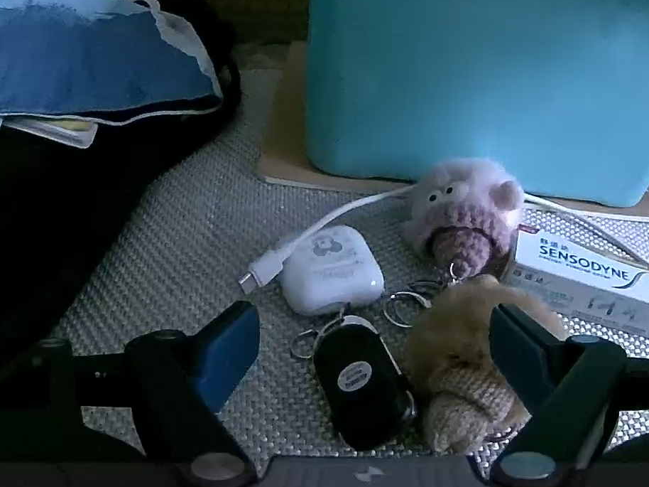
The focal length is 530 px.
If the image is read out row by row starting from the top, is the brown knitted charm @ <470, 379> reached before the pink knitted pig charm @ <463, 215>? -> no
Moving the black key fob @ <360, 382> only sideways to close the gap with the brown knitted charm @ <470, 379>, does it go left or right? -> right
